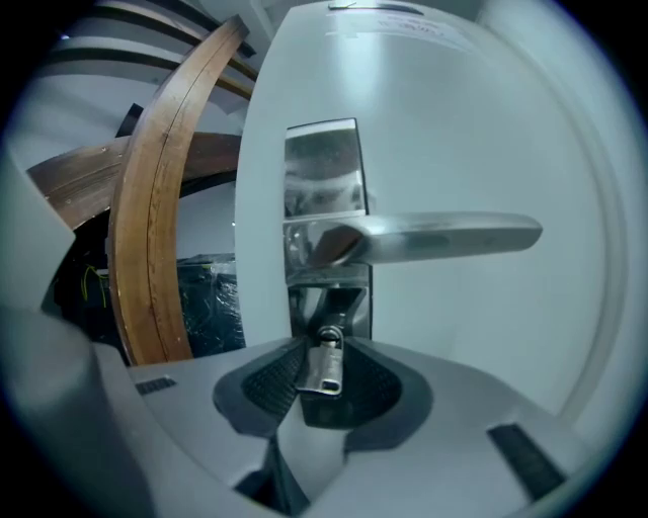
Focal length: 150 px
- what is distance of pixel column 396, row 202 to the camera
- 102 mm
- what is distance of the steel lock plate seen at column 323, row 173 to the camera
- 105 mm
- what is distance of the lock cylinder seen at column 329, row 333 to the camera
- 108 mm
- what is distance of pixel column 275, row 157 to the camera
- 116 mm
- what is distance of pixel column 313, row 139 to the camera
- 107 mm
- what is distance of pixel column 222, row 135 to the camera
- 535 mm
